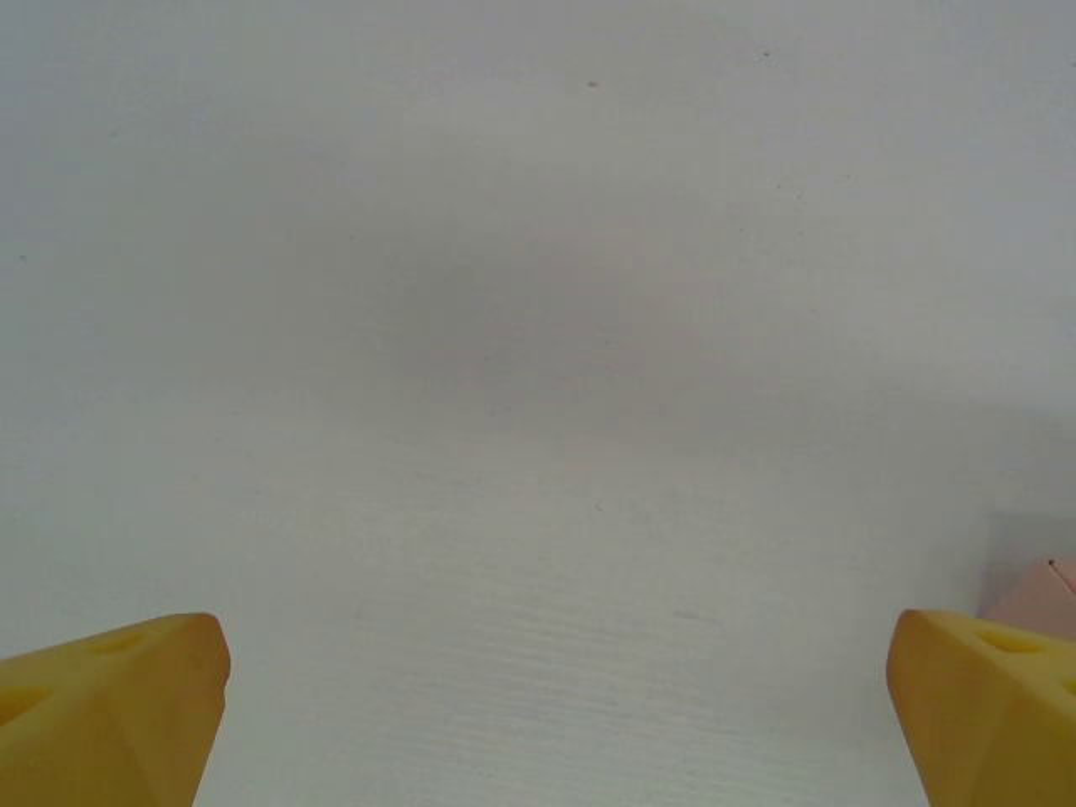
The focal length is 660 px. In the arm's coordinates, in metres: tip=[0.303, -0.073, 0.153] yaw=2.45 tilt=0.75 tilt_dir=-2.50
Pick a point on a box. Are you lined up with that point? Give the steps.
Box: pixel (1034, 592)
Spot straight below the gripper: (458, 610)
Offset right in the picture ≈ 0.216 m
Offset up in the picture ≈ 0.005 m
Picture right, in the arm's axes = (cos(yaw), sin(yaw)) = (cos(2.45), sin(2.45)) = (-0.770, 0.638)
Picture up, in the arm's axes = (-sin(yaw), cos(yaw)) = (-0.638, -0.770)
Move = offset right × picture right + offset up × picture up = 0.216 × (-0.770, 0.638) + 0.005 × (-0.638, -0.770) = (-0.170, 0.134) m
New position = tip + move = (0.303, -0.073) + (-0.170, 0.134) = (0.133, 0.061) m
Distance to move = √((-0.170)² + 0.134²) = 0.216 m
Lined up (within 0.02 m)? 0.216 ≥ 0.02, so no
